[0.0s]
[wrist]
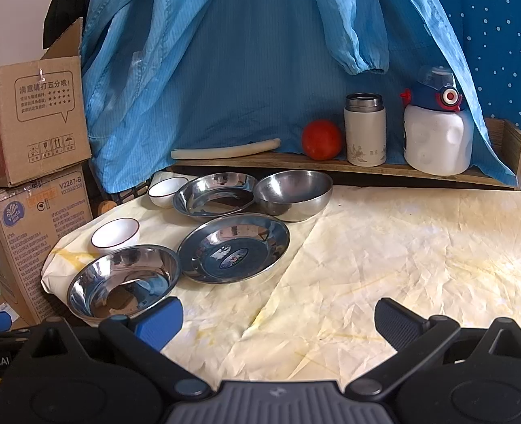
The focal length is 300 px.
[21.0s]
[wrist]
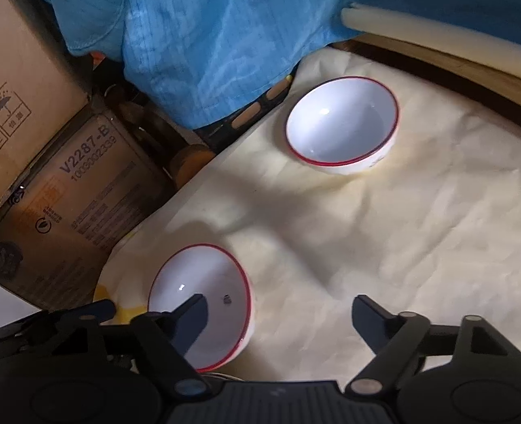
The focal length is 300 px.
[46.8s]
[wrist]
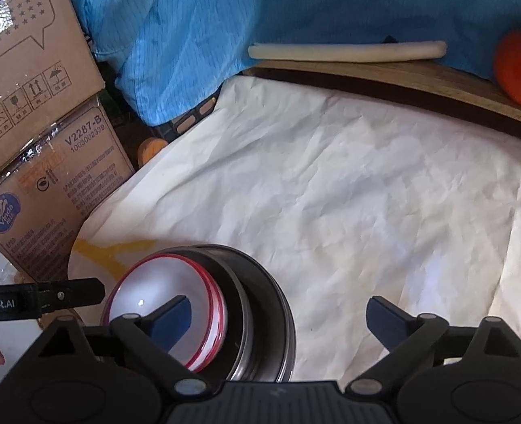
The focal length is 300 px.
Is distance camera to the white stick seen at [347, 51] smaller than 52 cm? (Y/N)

Y.

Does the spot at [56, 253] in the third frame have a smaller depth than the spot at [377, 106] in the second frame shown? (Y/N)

N.

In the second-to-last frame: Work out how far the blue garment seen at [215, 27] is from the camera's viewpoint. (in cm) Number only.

17.9

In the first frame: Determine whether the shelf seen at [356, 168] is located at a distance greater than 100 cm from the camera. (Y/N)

N.

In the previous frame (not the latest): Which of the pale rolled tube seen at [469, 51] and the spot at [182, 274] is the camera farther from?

spot at [182, 274]

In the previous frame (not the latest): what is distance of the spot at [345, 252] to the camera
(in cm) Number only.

18.9

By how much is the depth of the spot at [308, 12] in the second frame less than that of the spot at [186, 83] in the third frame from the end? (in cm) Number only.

37.6

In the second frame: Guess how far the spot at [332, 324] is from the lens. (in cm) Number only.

17.1

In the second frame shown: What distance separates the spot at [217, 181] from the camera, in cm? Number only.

25.2

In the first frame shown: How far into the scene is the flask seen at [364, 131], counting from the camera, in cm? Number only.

42.0

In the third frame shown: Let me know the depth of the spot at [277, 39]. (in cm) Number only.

33.9

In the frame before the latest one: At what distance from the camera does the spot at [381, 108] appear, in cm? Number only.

20.3

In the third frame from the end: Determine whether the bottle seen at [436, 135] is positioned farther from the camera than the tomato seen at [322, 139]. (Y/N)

N.

